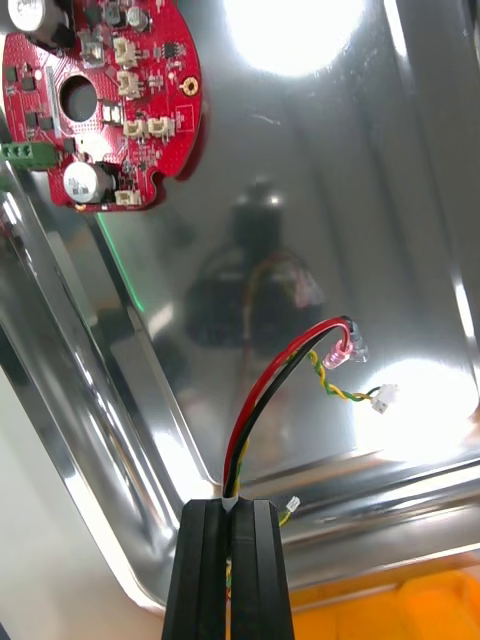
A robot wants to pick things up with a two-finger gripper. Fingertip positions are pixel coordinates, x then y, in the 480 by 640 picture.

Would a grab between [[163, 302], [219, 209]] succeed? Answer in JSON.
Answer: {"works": false, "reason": "misses"}

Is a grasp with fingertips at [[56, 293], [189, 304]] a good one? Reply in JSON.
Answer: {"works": false, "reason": "misses"}

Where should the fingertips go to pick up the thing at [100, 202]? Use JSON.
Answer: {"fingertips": [[76, 229], [126, 134]]}

